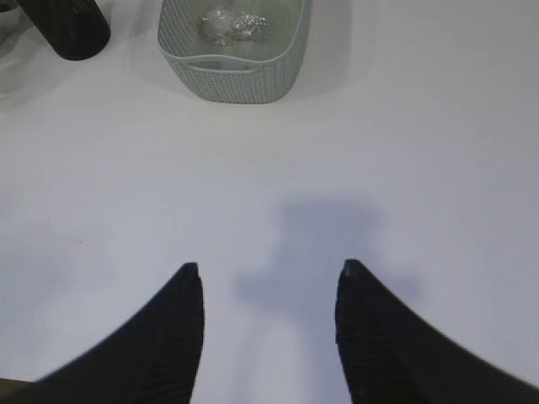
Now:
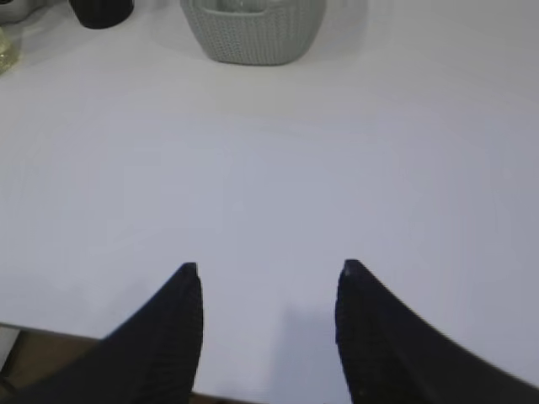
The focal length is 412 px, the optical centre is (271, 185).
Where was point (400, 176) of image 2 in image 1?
[386, 227]
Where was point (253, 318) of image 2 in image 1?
[263, 376]
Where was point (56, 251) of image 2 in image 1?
[76, 318]
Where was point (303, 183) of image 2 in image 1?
[298, 237]
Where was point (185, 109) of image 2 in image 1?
[179, 158]
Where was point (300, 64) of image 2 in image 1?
[287, 101]
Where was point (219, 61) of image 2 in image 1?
[207, 99]
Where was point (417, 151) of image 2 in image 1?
[401, 199]
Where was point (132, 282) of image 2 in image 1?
hidden
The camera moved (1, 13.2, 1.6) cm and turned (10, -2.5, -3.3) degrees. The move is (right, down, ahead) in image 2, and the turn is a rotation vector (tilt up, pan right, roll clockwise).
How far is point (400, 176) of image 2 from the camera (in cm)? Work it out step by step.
Same point in image 1: (386, 227)
Lens distortion: small
With the camera's turn undone = (386, 227) rotated by (-10, 2.5, 3.3) degrees = (405, 310)
Shift in y = 310 - 176 = 134 px
Pixels from centre = 310 - 185 = 125 px
Depth = (focal length · move down - pixels from centre · move ahead) / shift = (412 · 13.2 - 125 · 1.6) / 134 = (5438.4 - 200) / 134 = 5238.4 / 134 = 39.1 cm
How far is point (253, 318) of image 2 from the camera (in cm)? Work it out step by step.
Same point in image 1: (263, 376)
Lens distortion: small
With the camera's turn undone = (263, 376) rotated by (-10, 2.5, 3.3) degrees = (267, 472)
Shift in y = 472 - 318 = 154 px
Pixels from centre = 472 - 185 = 287 px
Depth = (focal length · move down - pixels from centre · move ahead) / shift = (412 · 13.2 - 287 · 1.6) / 154 = (5438.4 - 459.2) / 154 = 4979.2 / 154 = 32.3 cm
